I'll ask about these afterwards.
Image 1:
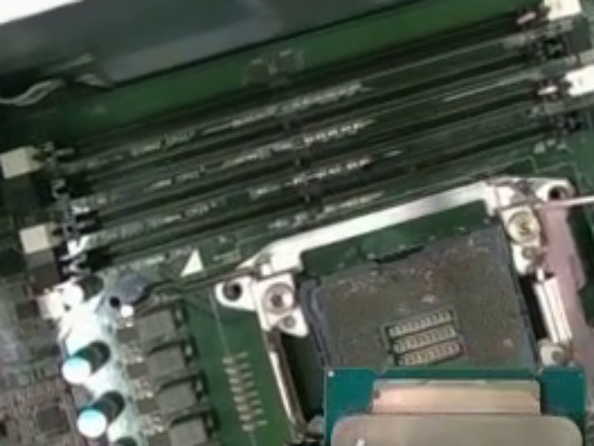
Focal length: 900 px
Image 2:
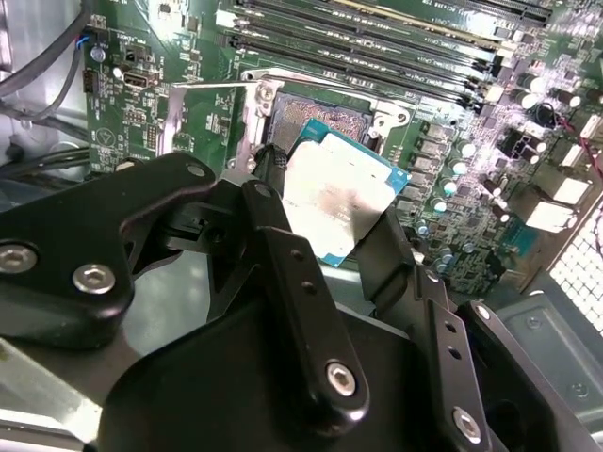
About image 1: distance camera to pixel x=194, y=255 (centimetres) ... 25.5
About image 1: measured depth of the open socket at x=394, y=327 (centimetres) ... 25.0
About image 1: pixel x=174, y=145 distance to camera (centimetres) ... 25.1
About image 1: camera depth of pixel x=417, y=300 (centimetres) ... 24.9
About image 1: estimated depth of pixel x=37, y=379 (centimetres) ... 26.2
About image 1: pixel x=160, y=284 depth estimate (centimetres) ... 25.6
